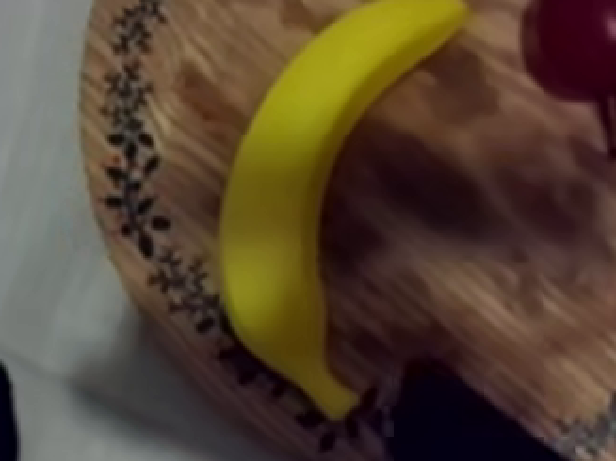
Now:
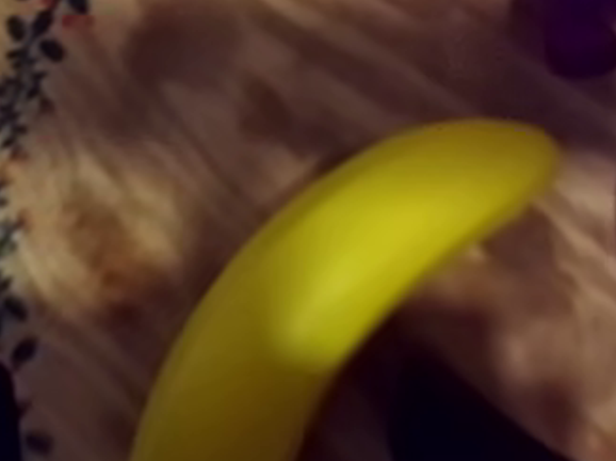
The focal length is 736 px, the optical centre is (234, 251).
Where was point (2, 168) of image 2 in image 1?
[136, 58]
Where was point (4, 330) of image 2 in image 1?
[138, 154]
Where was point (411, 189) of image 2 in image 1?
[373, 21]
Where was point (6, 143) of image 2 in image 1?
[138, 43]
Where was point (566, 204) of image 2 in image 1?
[484, 44]
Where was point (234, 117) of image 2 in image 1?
[276, 16]
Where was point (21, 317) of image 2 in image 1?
[150, 144]
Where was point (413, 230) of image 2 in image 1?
[376, 42]
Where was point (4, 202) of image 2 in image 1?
[138, 77]
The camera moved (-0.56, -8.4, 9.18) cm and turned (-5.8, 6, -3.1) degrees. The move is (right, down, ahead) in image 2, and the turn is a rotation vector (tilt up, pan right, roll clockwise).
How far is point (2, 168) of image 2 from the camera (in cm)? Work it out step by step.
Match in image 1: (136, 58)
Lens distortion: too large to triangulate
Depth ≈ 16.6 cm
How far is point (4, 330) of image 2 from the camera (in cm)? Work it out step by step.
Match in image 1: (138, 154)
Lens distortion: too large to triangulate
Depth ≈ 16.6 cm
